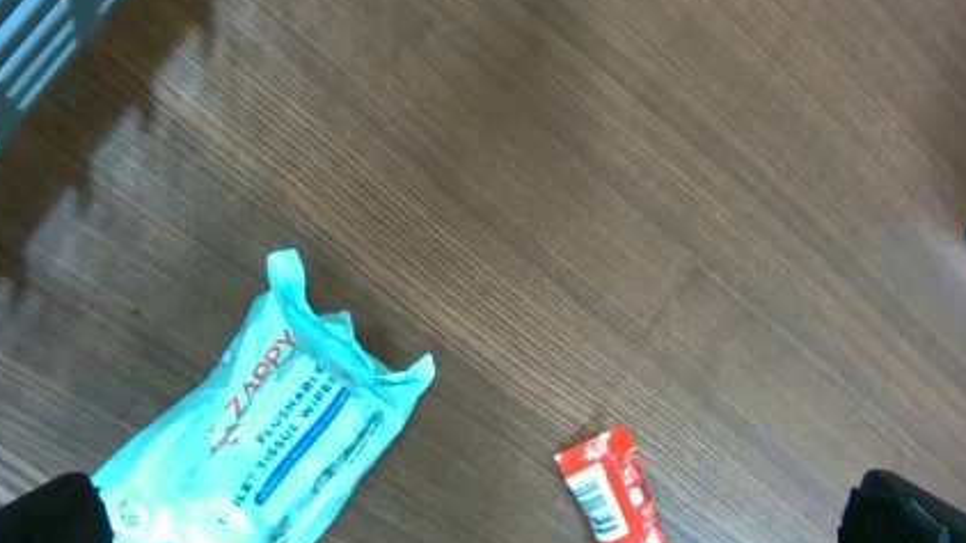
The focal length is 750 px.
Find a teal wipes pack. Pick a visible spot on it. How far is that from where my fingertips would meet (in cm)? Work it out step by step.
Where the fingertips would meet: pixel (472, 514), depth ~ 9.5 cm
Teal wipes pack: pixel (227, 489), depth ~ 24.5 cm
Ahead = object depth - fingertip depth = 24.5 - 9.5 = 15.0 cm
Right of the fingertips ~ -8.2 cm
Down from the fingertips ~ 4.5 cm
Distance = sqrt(ahead**2 + right**2 + down**2) = sqrt(15.0**2 + (-8.2)**2 + 4.5**2) = 17.7 cm
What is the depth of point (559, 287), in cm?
32.5
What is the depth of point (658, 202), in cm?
34.4
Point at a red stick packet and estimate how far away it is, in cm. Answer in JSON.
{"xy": [603, 459], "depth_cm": 32.4}
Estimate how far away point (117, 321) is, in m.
0.263
